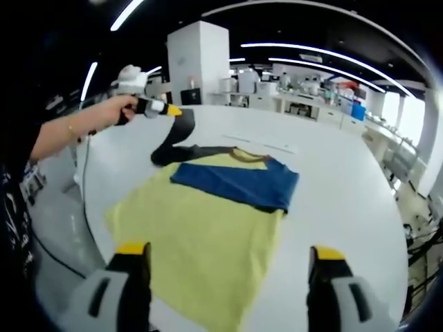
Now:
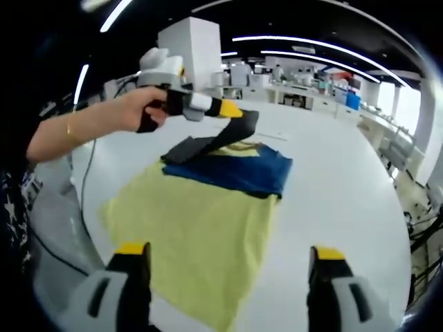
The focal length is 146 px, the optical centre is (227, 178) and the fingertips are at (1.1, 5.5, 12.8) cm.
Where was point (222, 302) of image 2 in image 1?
[227, 310]
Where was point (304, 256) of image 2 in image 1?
[305, 258]
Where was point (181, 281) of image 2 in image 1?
[185, 289]
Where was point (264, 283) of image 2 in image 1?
[268, 294]
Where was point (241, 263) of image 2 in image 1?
[247, 274]
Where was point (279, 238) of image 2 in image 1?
[283, 252]
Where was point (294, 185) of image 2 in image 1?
[300, 198]
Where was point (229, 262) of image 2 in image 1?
[234, 273]
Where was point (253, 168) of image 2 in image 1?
[261, 181]
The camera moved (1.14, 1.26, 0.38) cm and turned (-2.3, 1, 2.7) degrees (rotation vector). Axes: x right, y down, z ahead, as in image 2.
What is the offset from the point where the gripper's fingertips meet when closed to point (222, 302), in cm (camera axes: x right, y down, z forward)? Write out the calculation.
Same point in image 1: (227, 310)
Lens distortion: too large to triangulate
Estimated depth ≈ 13.6 cm
Right of the camera ≈ -0.6 cm
Down from the camera ≈ 15.9 cm
From the fingertips = (right, down, depth) - fingertips = (-0.6, 15.9, 13.6) - (1.1, 5.5, 12.8) = (-1.7, 10.4, 0.8) cm
Would the fingertips close on that exact spot? no
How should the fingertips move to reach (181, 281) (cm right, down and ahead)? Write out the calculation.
Same point in image 1: (185, 289)
Lens distortion: too large to triangulate
Estimated depth ≈ 16.0 cm
Right of the camera ≈ -6.5 cm
Down from the camera ≈ 14.6 cm
From the fingertips = (right, down, depth) - fingertips = (-6.5, 14.6, 16.0) - (1.1, 5.5, 12.8) = (-7.6, 9.1, 3.2) cm
Would the fingertips close on that exact spot? no
